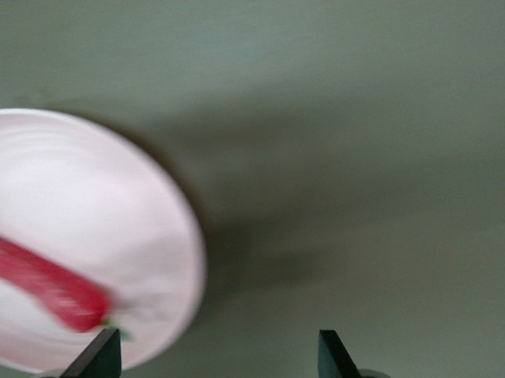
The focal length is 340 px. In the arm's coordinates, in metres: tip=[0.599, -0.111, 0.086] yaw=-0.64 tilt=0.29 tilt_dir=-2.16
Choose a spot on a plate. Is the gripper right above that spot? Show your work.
Plate: pixel (55, 183)
Where the gripper would land: (225, 245)
Offset right in the picture ≈ -0.115 m
Offset up in the picture ≈ 0.054 m
Picture right, in the arm's axes = (cos(yaw), sin(yaw)) = (cos(-0.64), sin(-0.64)) = (0.802, -0.597)
Picture up, in the arm's axes = (-sin(yaw), cos(yaw)) = (0.597, 0.802)
Move = offset right * picture right + offset up * picture up = -0.115 * (0.802, -0.597) + 0.054 * (0.597, 0.802) = (-0.060, 0.112) m
New position = tip + move = (0.599, -0.111) + (-0.060, 0.112) = (0.539, 0.001) m
Length of the move = sqrt((-0.060)^2 + 0.112^2) = 0.127 m
Lined up (within 0.02 m)? 0.127 >= 0.02, so no
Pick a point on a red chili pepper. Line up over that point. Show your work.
Red chili pepper: pixel (80, 304)
Where the gripper would land: (225, 245)
Offset right in the picture ≈ -0.114 m
Offset up in the picture ≈ -0.041 m
Picture right, in the arm's axes = (cos(yaw), sin(yaw)) = (cos(-0.64), sin(-0.64)) = (0.802, -0.597)
Picture up, in the arm's axes = (-sin(yaw), cos(yaw)) = (0.597, 0.802)
Move = offset right * picture right + offset up * picture up = -0.114 * (0.802, -0.597) + (-0.041) * (0.597, 0.802) = (-0.116, 0.035) m
New position = tip + move = (0.599, -0.111) + (-0.116, 0.035) = (0.483, -0.076) m
Length of the move = sqrt((-0.116)^2 + 0.035^2) = 0.121 m
Already lined up (within 0.02 m)? 0.121 >= 0.02, so no
